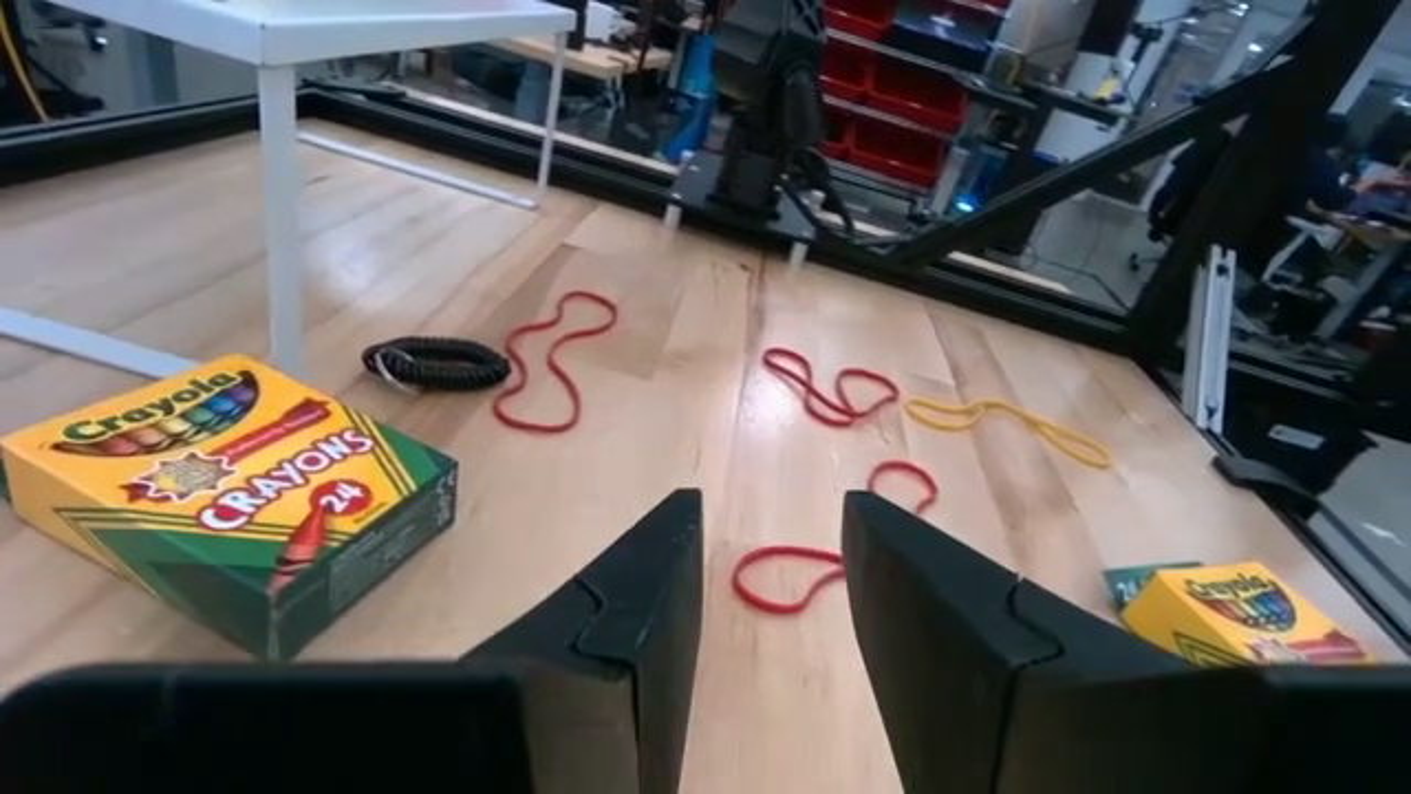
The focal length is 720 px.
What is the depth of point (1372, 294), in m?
3.342
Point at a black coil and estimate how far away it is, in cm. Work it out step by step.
Position in the image: (428, 362)
Opposite edges: (364, 363), (508, 363)
Apparent size = 508 − 364 = 144 px
True size ≈ 5.9 cm
Depth = focal length × true size ÷ apparent size = 720 × 5.9 ÷ 144 = 29.5 cm
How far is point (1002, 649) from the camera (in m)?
0.061
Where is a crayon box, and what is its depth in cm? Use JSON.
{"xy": [1218, 614], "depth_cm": 27.3}
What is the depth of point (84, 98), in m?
2.342
